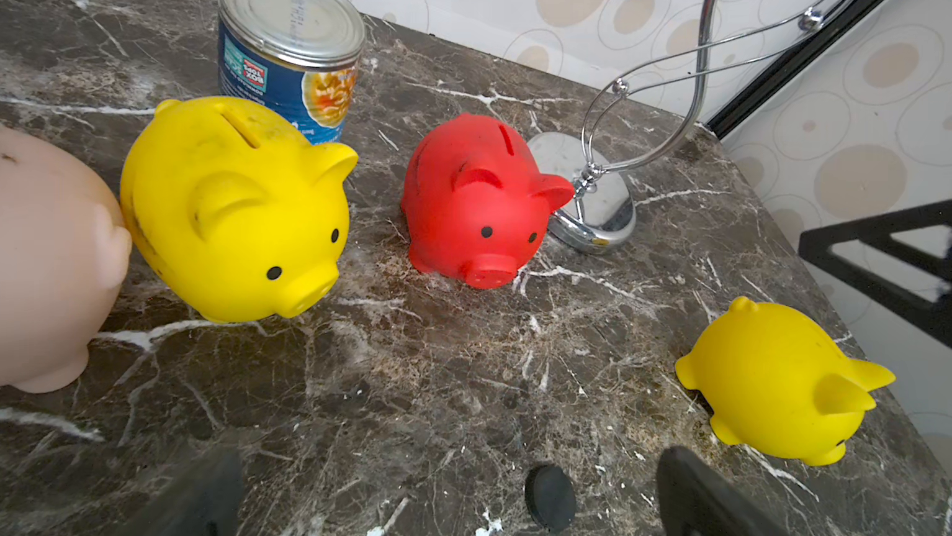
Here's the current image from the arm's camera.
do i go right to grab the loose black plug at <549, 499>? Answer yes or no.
Yes

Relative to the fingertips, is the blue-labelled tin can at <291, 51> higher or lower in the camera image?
Higher

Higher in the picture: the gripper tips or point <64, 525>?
The gripper tips

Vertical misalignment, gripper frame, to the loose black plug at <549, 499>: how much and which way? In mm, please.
Down by 172 mm

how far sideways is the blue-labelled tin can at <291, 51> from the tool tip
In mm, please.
Left by 85 mm

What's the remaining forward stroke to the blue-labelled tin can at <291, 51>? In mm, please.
~185 mm

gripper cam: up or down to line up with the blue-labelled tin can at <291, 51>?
Up

